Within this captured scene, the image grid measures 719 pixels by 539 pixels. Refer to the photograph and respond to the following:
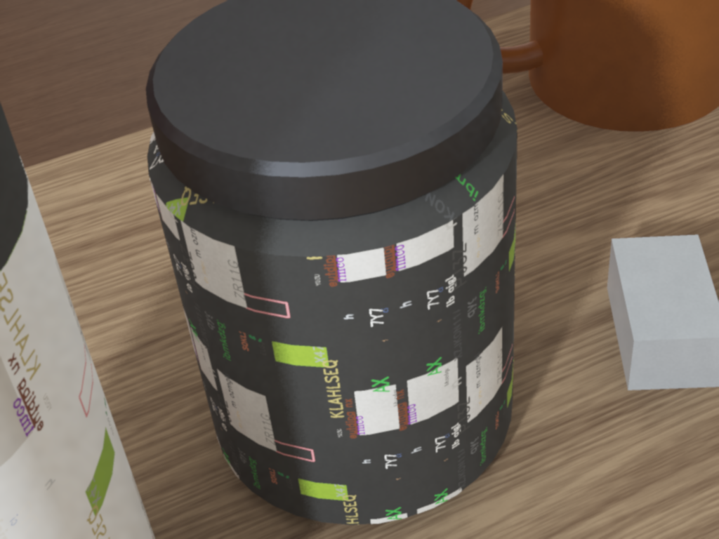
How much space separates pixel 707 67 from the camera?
0.407m

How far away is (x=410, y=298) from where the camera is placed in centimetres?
24.4

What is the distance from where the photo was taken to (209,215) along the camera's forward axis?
0.239 m

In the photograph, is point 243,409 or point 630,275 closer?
point 243,409

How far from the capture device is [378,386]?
25.9cm

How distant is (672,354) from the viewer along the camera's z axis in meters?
0.318

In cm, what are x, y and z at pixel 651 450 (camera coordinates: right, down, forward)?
(8.0, 5.0, 31.2)

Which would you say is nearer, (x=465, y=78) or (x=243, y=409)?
(x=465, y=78)

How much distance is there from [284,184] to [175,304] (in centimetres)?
15.7

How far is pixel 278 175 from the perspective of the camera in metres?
0.223

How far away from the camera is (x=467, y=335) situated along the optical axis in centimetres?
26.3

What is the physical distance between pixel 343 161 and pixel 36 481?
0.277 ft

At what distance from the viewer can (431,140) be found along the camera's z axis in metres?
0.226

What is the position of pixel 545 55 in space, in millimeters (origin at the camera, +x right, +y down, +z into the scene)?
(69, -80, 423)

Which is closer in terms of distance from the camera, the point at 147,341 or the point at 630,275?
the point at 630,275

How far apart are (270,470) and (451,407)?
0.051 m

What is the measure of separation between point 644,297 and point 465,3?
13.4 centimetres
